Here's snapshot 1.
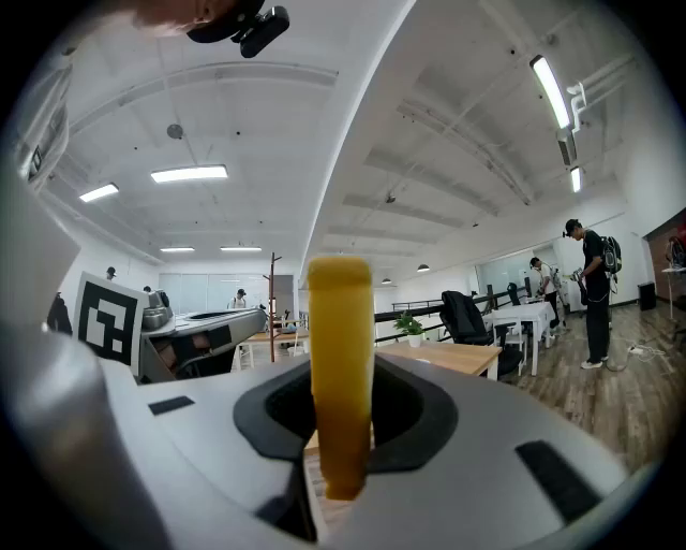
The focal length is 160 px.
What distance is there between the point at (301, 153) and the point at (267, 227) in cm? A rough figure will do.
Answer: ~294 centimeters.
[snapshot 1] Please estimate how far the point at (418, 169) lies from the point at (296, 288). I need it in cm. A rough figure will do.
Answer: ~503 centimeters.
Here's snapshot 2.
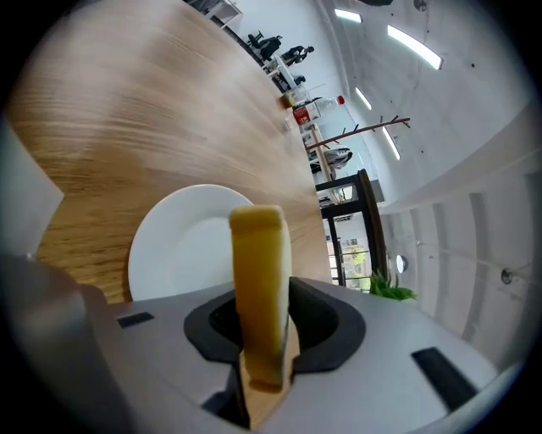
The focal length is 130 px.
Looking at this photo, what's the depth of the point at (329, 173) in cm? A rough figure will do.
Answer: ~150 centimeters.
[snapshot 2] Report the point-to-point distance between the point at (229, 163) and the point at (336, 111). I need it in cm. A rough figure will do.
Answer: ~665 centimeters.
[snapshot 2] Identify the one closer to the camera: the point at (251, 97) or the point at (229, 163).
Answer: The point at (229, 163).
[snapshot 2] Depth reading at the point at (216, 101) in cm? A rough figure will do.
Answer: ~15 centimeters.
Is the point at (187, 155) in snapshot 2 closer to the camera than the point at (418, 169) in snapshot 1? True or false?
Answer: True.
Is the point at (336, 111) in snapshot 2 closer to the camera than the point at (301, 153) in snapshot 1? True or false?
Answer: False.
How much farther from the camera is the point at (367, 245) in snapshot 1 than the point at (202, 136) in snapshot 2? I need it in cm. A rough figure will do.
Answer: 623 centimeters.
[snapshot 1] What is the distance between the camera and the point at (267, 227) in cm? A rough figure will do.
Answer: ~463 centimeters.
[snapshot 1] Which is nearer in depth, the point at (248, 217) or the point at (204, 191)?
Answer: The point at (204, 191).
